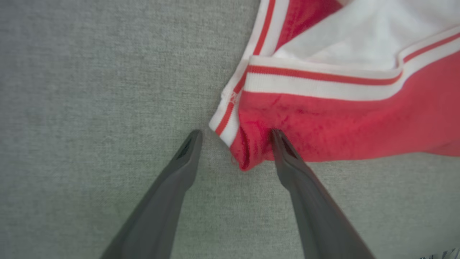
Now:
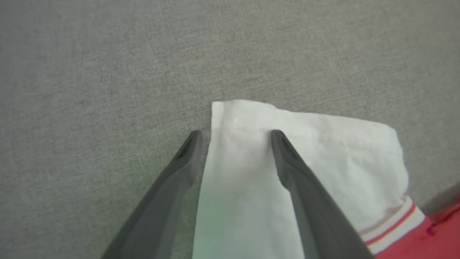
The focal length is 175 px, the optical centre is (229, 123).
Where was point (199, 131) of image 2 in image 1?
moved
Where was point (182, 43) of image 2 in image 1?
out of view
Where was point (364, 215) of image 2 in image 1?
out of view
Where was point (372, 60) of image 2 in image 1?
out of view
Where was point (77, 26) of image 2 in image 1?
out of view
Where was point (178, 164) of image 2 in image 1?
on the gripper
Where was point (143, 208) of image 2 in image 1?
on the gripper
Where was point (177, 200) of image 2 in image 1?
on the gripper
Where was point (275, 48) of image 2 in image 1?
out of view
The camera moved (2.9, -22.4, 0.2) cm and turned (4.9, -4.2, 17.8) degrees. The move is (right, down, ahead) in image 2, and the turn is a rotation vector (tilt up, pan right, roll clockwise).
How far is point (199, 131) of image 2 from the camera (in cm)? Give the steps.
In image 1: it moved, so can't triangulate
Depth ≈ 10.0 cm
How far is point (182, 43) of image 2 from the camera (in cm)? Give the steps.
In image 1: out of view, so can't triangulate
Depth ≈ 11.3 cm
